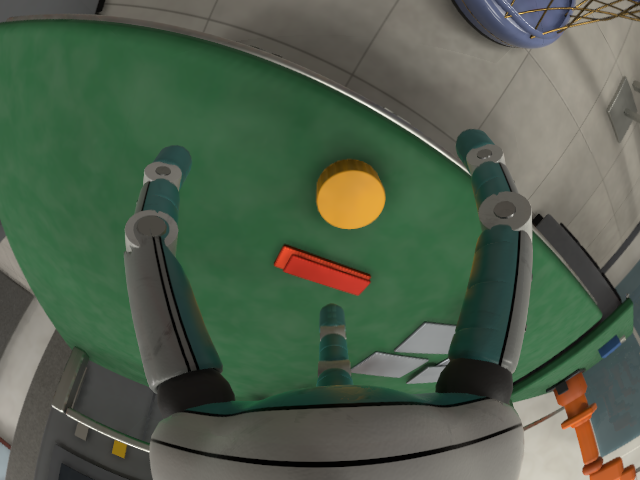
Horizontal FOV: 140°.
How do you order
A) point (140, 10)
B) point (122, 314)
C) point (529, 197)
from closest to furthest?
point (122, 314) < point (140, 10) < point (529, 197)

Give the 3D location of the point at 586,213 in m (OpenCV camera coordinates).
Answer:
(1.980, -0.197, 1.207)

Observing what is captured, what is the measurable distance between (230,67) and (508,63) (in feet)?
4.035

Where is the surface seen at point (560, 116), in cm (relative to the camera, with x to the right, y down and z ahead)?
(124.9, -64.1, 83.3)

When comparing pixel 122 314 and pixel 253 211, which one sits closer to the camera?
pixel 253 211

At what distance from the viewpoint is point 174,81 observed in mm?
147

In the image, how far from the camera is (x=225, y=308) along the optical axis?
1.040 ft

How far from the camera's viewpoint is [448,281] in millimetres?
288

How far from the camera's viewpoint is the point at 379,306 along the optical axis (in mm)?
314

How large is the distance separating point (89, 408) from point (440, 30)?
198.0 centimetres

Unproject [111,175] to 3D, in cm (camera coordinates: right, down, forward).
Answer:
(-20.2, -6.3, 19.1)

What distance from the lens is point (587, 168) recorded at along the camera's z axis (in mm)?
990

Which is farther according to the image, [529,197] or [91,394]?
[529,197]

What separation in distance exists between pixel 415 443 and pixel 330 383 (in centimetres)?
10.0

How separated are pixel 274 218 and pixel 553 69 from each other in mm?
1476

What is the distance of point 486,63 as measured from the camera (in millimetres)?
752

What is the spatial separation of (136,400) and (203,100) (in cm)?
112.0

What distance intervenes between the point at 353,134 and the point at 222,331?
0.325 meters

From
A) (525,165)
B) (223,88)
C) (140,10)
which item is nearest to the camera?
(223,88)

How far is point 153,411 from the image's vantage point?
72.1 cm

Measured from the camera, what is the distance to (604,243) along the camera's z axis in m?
1.404

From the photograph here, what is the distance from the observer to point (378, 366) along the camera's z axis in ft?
1.399
